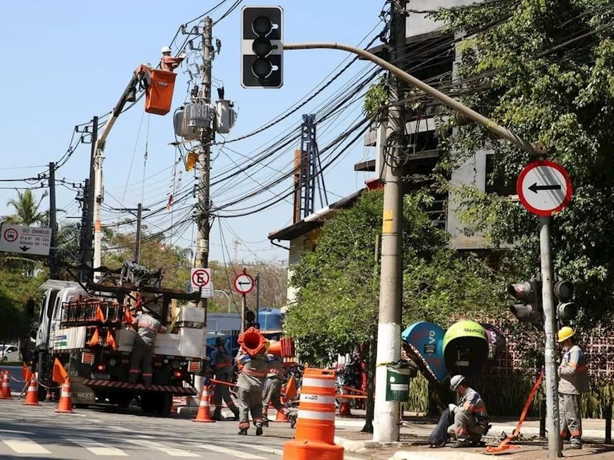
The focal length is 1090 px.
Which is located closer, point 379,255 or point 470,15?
point 470,15

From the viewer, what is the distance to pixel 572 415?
53.2 ft

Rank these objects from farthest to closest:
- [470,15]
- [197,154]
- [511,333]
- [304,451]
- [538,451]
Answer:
[197,154]
[511,333]
[470,15]
[538,451]
[304,451]

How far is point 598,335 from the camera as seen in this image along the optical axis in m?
21.9

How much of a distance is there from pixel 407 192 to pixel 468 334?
1472cm

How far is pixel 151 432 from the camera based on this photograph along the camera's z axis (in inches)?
727

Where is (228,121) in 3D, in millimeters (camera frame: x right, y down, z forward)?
(-2275, -3148, 31549)

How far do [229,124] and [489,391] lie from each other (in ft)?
35.5

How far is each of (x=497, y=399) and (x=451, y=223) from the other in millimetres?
9409

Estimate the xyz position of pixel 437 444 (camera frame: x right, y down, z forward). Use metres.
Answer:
(1.98, 3.25, 16.38)

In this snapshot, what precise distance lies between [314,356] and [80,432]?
1023 cm

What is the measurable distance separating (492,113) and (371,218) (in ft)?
32.3

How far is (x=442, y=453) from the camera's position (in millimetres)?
15069

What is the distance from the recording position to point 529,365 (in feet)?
70.5

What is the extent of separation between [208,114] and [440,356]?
523 inches

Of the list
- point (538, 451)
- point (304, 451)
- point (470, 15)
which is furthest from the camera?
point (470, 15)

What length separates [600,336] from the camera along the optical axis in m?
22.6

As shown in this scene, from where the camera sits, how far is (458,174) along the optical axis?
120 ft

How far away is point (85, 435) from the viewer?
54.0 ft

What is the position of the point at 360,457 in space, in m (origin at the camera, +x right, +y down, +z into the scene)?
(0.77, 3.27, 15.58)

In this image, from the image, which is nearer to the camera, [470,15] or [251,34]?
[251,34]

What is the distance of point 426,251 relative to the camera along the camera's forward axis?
26900 mm

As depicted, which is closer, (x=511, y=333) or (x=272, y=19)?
(x=272, y=19)
